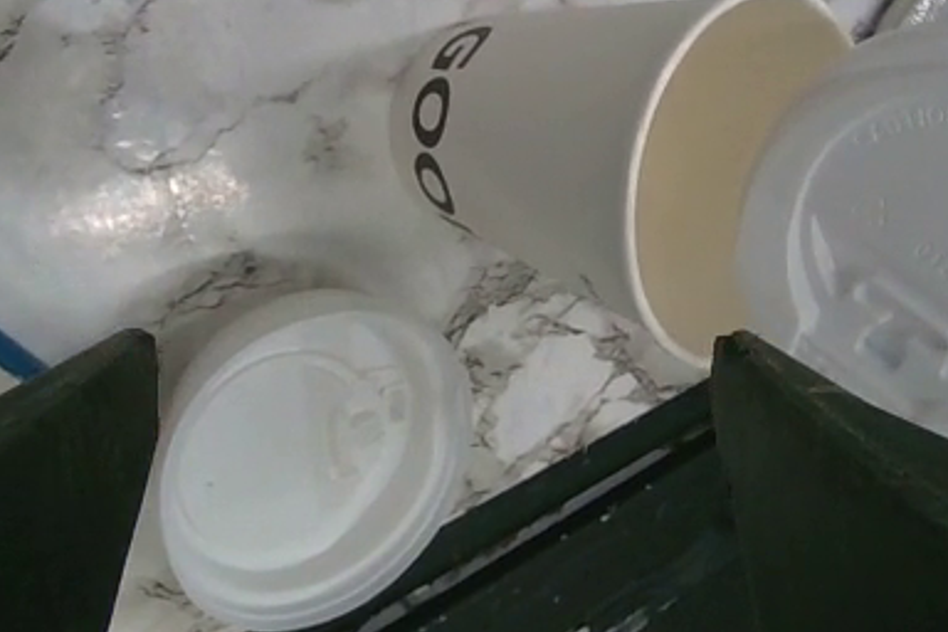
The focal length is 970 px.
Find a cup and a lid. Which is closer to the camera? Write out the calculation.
Cup: pixel (586, 139), depth ≈ 20.6 cm
Lid: pixel (312, 467), depth ≈ 27.0 cm
Comparison: 20.6 < 27.0
Closer: cup
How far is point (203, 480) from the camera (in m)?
0.252
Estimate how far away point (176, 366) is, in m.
0.262
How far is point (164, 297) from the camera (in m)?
0.255
